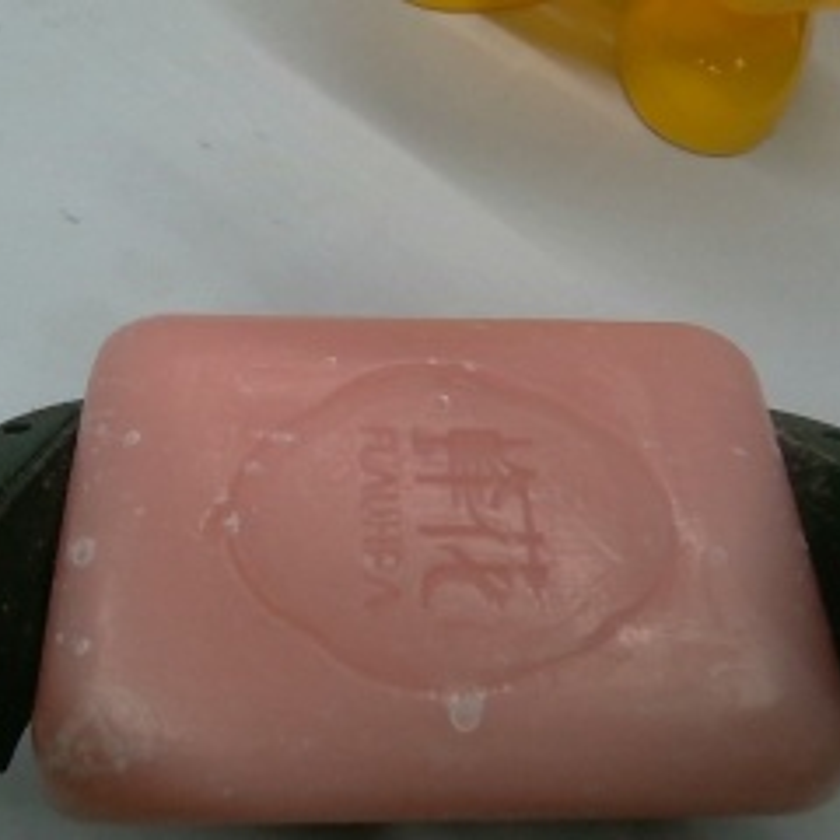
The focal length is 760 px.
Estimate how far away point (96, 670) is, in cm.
6.7
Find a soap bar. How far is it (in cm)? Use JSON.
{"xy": [435, 596], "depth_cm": 7.0}
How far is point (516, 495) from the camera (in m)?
0.074
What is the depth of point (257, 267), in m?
0.124
